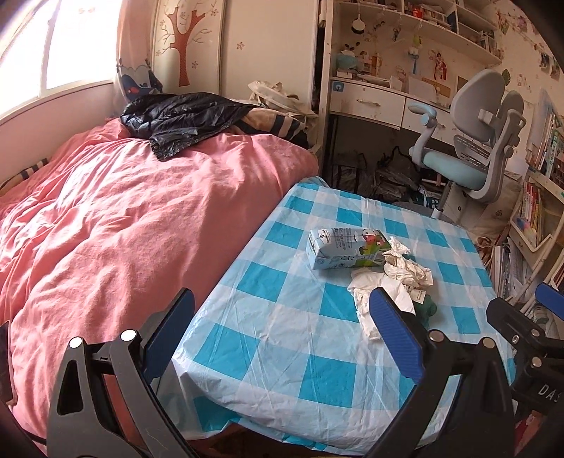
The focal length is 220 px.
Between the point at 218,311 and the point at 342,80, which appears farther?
the point at 342,80

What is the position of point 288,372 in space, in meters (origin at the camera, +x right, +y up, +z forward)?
(0.008, -0.144, 0.184)

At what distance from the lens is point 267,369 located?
7.29 inches

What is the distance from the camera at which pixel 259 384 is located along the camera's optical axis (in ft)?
0.552

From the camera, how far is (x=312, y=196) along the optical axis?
501 mm

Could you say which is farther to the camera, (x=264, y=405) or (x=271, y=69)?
(x=271, y=69)

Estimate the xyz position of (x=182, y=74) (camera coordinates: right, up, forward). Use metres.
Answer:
(-0.654, 1.028, 1.067)

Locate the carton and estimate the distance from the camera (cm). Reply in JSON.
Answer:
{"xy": [347, 248], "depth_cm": 29.5}

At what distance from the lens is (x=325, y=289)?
284 mm

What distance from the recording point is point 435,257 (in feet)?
1.141

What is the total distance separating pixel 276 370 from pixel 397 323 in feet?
0.517

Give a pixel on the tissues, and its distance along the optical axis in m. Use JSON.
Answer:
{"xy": [397, 289], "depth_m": 0.250}

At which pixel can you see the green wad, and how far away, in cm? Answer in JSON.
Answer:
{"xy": [428, 308], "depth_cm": 22.4}

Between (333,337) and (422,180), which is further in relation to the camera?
(422,180)

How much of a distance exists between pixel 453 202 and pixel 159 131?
5.122ft

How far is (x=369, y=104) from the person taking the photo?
37.20 inches

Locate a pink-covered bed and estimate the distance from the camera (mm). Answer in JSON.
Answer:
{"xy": [106, 229], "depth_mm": 265}

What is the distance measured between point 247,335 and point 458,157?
0.873 metres

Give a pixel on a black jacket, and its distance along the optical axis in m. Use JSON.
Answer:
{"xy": [176, 118], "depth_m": 0.677}

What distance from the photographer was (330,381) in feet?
0.580

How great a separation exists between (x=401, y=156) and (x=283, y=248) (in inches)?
58.92

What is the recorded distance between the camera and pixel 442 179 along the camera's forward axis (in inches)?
50.12
